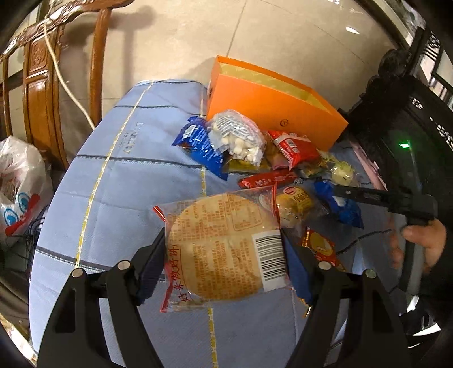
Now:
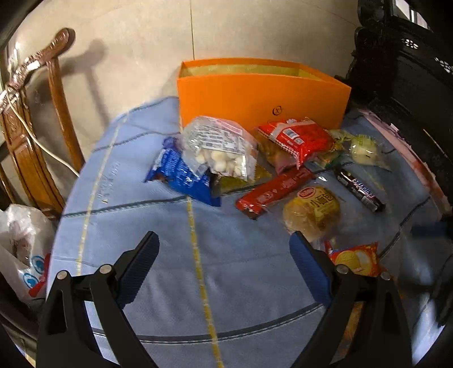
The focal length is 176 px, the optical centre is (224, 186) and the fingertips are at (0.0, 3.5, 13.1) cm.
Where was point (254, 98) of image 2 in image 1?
[271, 108]
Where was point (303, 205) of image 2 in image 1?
[289, 199]
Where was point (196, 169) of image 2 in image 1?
[217, 147]
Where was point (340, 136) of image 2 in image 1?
[326, 157]
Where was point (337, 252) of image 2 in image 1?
[309, 234]
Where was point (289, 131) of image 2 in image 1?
[290, 141]
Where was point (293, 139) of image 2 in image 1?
[292, 148]
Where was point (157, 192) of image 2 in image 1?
[176, 157]
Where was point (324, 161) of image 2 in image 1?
[309, 172]
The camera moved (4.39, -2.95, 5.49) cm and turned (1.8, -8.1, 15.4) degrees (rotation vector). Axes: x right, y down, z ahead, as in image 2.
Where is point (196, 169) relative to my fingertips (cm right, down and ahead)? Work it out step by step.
Same point in image 1: (217, 147)
Lens distortion: small
With the camera's turn undone = (217, 147) rotated by (-1.8, 8.1, -15.4) degrees = (232, 153)
Shift in x = 232 − 196 = 36 px
Pixels from centre = 232 − 224 = 8 px
Depth = (focal length × move right − pixels from centre × move ahead) / shift = (176 × 4.39 − 8 × 5.49) / 36 = (772.64 − 43.92) / 36 = 728.72 / 36 = 20.2 cm
Right of the camera = (x − centre x) × depth / focal length = (196 − 224) × 20.2 / 176 = -3.2 cm
Down from the camera = (y − centre y) × depth / focal length = (169 − 186) × 20.2 / 176 = -2.0 cm
Offset = (right, down, depth) − fingertips = (-3.2, -2.0, 20.2) − (0.0, 3.5, 13.1) = (-3.2, -5.5, 7.1) cm
If I closed now, would that point be between the fingertips? no
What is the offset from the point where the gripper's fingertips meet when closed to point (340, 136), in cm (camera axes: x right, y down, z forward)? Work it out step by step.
Same point in image 1: (326, 157)
Lens distortion: too large to triangulate
Depth by eye ≈ 25.3 cm
Right of the camera ≈ 20.6 cm
Down from the camera ≈ -8.8 cm
Offset = (right, down, depth) − fingertips = (20.6, -8.8, 25.3) − (0.0, 3.5, 13.1) = (20.6, -12.3, 12.2) cm
If I closed now, would that point be between the fingertips? no
